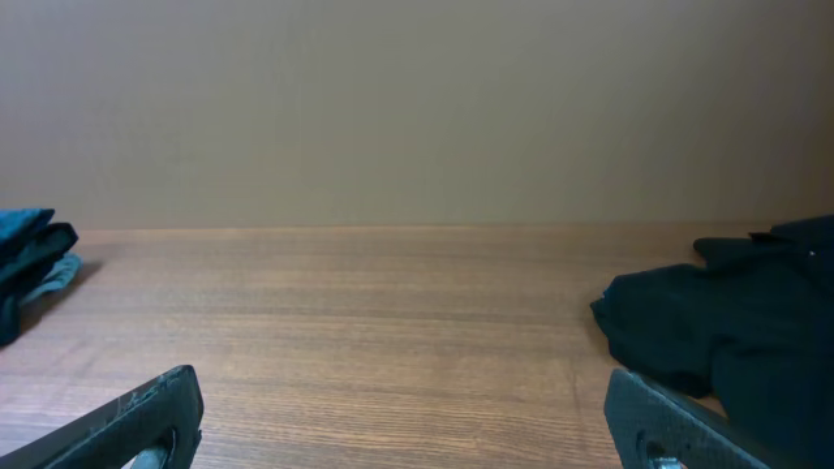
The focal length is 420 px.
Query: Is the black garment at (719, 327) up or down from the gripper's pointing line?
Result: down
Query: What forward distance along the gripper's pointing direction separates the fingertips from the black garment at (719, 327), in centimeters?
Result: 21.4
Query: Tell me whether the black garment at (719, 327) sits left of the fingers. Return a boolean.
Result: False
